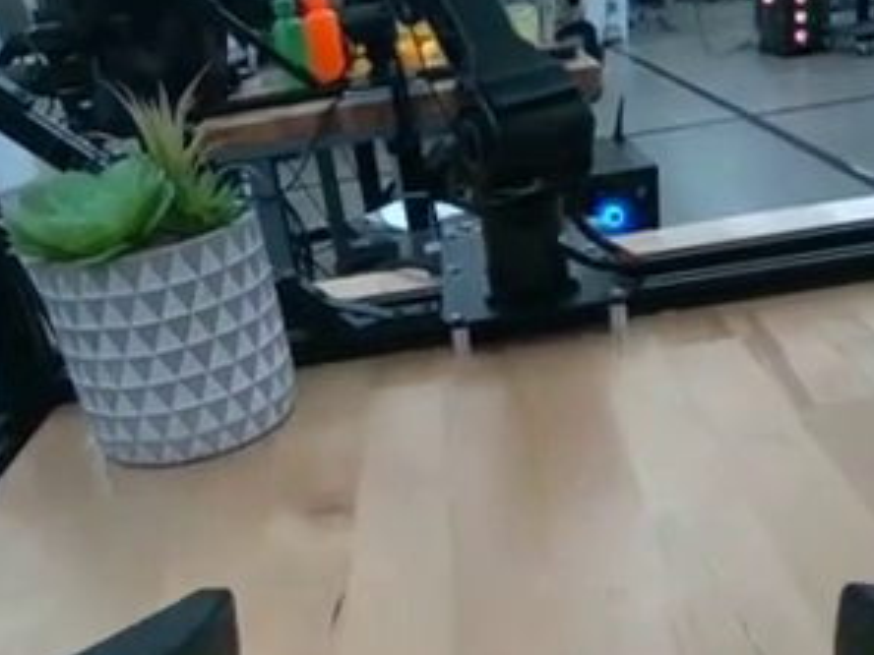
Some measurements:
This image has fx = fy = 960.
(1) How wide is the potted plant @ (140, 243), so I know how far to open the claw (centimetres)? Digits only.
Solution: 12.4
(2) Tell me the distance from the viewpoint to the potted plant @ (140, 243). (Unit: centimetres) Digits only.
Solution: 51.9
